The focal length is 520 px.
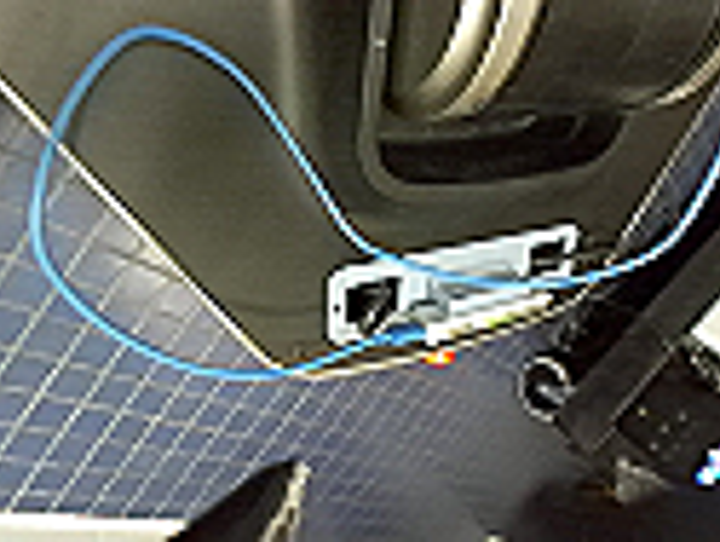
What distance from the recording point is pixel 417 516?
1.238 metres

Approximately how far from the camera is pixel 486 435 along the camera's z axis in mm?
1203

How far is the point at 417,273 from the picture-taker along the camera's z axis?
34.5cm

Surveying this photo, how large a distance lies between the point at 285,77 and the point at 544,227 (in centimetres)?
23.1

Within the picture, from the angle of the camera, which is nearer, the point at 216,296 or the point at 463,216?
the point at 216,296

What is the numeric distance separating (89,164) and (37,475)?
0.621 meters

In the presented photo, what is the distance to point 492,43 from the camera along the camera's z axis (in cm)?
20.4

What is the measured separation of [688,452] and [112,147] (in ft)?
3.365

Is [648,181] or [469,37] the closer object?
[469,37]

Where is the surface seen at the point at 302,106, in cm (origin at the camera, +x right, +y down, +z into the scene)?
(-2.9, -8.4, 26.7)

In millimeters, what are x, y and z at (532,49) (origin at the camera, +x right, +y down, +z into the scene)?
(71, -91, 212)

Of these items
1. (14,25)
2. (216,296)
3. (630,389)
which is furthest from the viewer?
(630,389)

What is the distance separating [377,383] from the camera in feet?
3.000

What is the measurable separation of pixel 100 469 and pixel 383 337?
0.593 metres

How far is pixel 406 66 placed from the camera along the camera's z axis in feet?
0.785

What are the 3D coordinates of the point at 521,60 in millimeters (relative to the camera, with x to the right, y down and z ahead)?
(67, -88, 215)

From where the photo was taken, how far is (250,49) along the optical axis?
0.812ft

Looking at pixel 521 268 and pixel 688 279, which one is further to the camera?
pixel 688 279

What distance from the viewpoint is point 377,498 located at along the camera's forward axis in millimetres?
1108

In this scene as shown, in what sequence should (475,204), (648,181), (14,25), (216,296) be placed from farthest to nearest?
1. (648,181)
2. (475,204)
3. (216,296)
4. (14,25)

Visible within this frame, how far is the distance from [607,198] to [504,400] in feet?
2.746

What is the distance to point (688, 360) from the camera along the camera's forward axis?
1.003m

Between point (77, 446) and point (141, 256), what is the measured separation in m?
0.289
